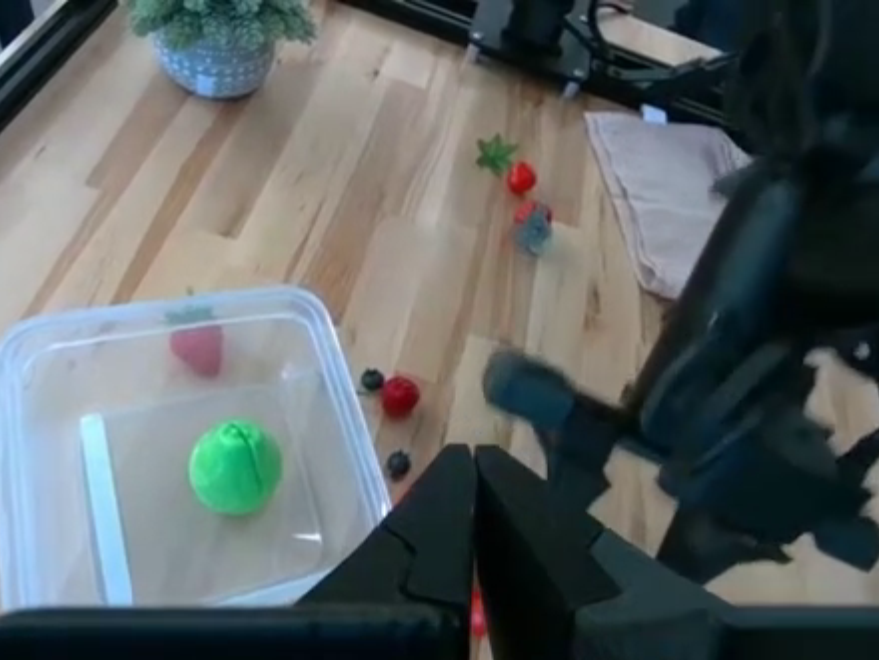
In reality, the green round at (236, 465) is 0.050 m wide.
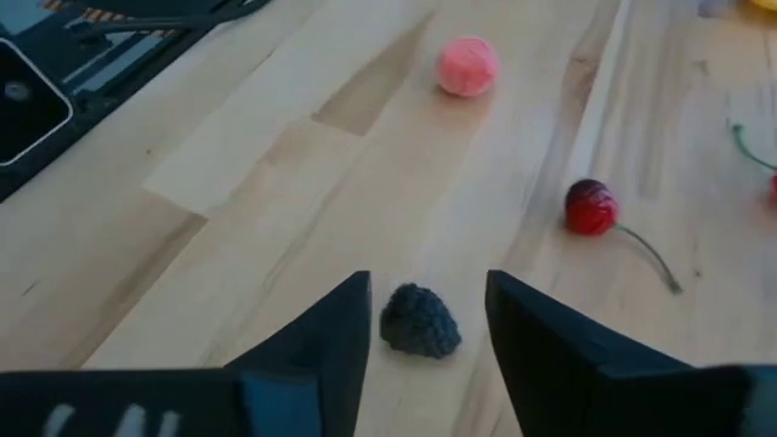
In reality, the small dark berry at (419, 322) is 0.026 m wide.
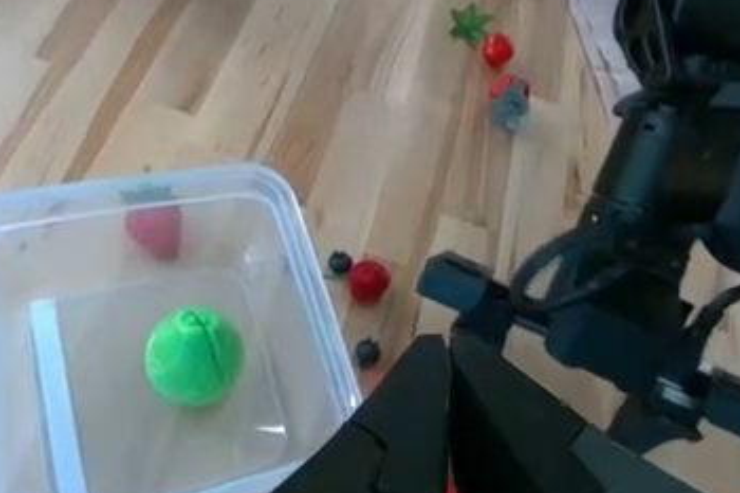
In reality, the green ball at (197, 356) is 0.050 m wide.
